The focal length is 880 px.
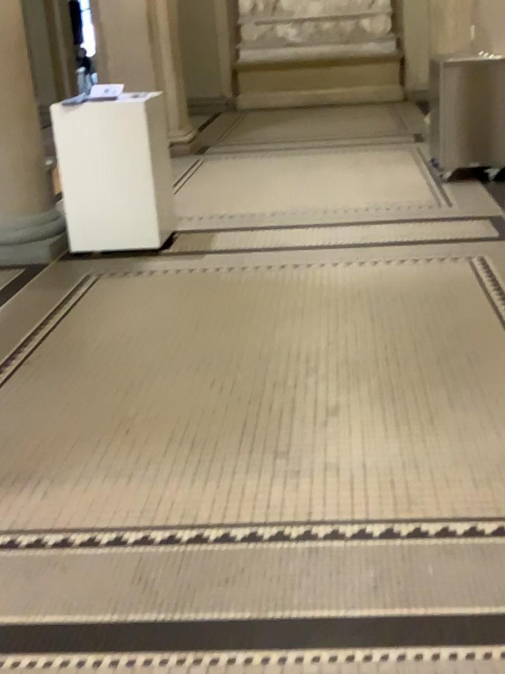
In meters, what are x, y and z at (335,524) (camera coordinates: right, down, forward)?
(0.25, 0.55, 2.64)

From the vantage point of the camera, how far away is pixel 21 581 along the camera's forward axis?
8.26 feet

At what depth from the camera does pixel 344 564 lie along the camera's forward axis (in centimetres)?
245

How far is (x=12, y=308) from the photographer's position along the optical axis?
487cm

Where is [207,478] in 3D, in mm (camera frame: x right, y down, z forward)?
(-147, 463, 2969)

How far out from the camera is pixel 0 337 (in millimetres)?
4448

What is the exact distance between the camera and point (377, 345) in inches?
156

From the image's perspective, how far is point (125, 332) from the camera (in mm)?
4349

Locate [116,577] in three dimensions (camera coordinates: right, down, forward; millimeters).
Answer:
(-370, 654, 2496)

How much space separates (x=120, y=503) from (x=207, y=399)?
2.57ft

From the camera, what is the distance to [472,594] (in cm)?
229

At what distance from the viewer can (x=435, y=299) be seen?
4.44 m

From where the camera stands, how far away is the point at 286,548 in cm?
255
